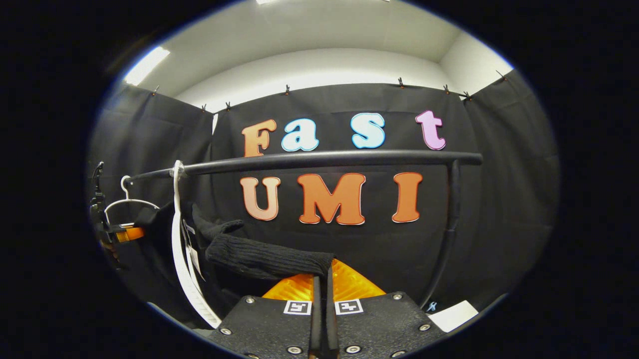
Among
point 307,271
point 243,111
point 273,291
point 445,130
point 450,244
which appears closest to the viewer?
point 273,291

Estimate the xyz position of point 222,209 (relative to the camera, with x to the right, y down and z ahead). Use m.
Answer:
(-0.724, 0.215, 1.005)

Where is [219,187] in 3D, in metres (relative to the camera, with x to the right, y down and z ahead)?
(-0.742, 0.032, 1.009)

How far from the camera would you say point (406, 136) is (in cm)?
82.9

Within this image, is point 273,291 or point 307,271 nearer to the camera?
point 273,291

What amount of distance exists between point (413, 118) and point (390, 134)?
23.4 cm

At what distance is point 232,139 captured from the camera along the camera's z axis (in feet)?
3.516

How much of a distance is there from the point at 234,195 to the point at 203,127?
81.0 cm

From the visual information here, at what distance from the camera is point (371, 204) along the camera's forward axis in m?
0.828

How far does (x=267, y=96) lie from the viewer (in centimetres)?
105.6

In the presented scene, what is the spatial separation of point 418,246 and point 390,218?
30.0 cm

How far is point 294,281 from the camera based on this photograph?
0.094 m

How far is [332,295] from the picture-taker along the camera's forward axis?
2.86 inches

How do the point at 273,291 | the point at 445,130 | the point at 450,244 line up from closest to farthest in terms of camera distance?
the point at 273,291, the point at 450,244, the point at 445,130

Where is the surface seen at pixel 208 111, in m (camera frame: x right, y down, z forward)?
(-1.104, -0.807, 1.138)

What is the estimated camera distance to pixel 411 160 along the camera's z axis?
157 millimetres

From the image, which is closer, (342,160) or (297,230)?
(342,160)

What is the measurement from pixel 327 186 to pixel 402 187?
0.419m

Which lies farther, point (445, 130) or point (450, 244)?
point (445, 130)

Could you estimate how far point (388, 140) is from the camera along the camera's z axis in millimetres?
848

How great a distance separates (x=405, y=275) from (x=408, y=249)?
9.37 inches

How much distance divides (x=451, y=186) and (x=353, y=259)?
850 millimetres

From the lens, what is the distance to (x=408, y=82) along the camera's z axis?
89.6cm
